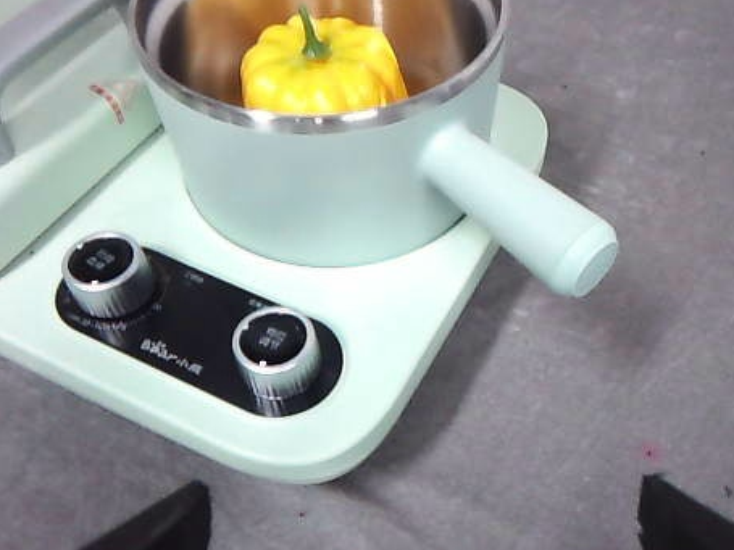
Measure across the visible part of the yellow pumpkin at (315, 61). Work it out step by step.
True size ~ 7.3 cm
Edges: (239, 66), (393, 56)
Apparent size = sqrt((393 - 239)**2 + (66 - 56)**2) = 154 px
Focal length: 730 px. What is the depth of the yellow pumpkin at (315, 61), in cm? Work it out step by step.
Distance from the camera = focal length * true size / apparent size = 730 * 7.3 / 154 = 34.6 cm
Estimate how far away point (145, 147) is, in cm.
37.4
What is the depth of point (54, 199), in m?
0.34
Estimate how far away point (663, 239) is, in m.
0.42
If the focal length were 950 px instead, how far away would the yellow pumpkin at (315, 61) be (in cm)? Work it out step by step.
Distance from the camera = focal length * true size / apparent size = 950 * 7.3 / 154 = 45.0 cm
